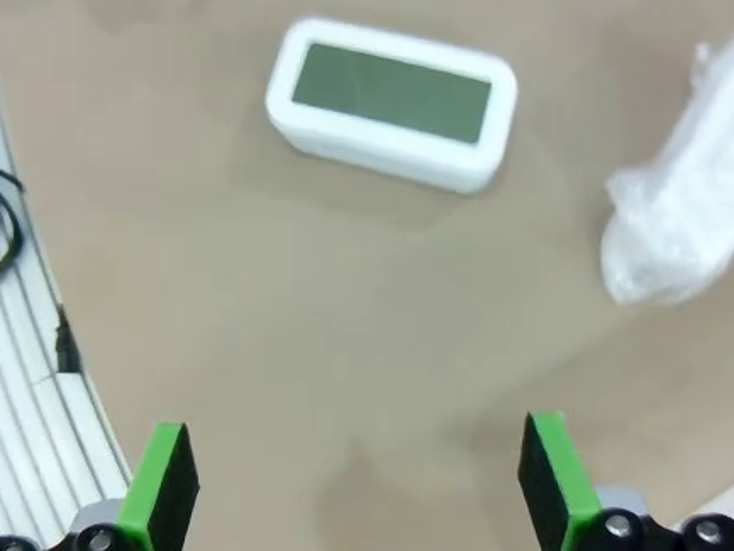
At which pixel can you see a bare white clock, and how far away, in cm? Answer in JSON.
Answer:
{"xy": [394, 102], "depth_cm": 33.2}

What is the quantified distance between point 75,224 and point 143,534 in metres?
0.342

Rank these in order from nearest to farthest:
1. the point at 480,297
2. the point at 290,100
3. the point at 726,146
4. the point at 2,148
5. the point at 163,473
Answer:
the point at 163,473
the point at 726,146
the point at 290,100
the point at 480,297
the point at 2,148

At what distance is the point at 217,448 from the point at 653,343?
0.273 m

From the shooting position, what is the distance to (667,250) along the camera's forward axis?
0.277 m

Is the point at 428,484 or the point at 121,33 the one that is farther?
the point at 121,33

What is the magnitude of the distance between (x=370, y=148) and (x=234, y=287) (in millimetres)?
120

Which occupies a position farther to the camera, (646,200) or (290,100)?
(290,100)

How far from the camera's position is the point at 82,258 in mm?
386

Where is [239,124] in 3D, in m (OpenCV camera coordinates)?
(-0.082, -0.098, 0.387)

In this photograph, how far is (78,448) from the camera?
50.6cm

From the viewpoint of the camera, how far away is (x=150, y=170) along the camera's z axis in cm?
38.9

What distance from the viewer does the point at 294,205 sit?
1.237 feet

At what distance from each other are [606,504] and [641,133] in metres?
0.319

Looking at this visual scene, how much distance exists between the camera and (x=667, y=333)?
1.138 feet

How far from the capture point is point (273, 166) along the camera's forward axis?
0.382m

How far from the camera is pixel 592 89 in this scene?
1.212 ft

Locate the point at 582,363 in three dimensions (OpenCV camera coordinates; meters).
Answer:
(0.128, 0.053, 0.350)
